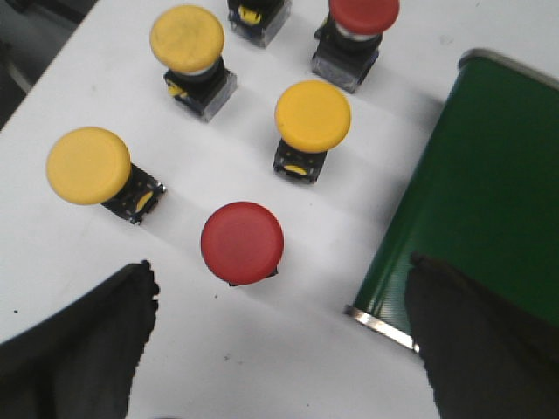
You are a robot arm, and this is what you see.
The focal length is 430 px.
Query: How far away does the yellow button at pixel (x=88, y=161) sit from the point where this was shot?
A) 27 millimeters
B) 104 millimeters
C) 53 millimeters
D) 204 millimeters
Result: D
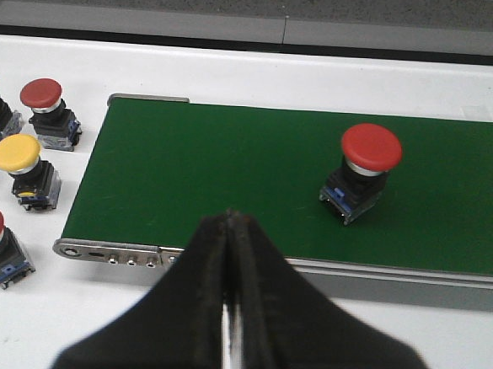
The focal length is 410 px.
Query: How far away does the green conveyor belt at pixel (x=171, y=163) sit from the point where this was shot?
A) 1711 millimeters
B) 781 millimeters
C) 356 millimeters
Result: C
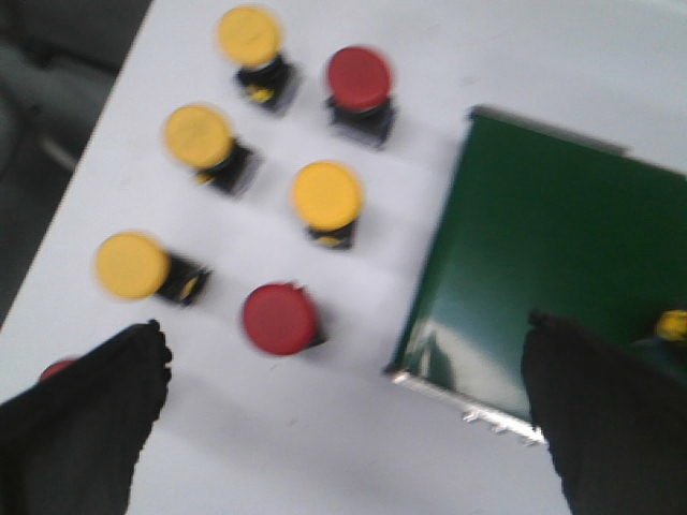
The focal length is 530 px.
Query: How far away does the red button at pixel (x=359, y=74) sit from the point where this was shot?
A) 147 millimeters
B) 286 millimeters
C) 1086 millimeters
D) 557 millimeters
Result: B
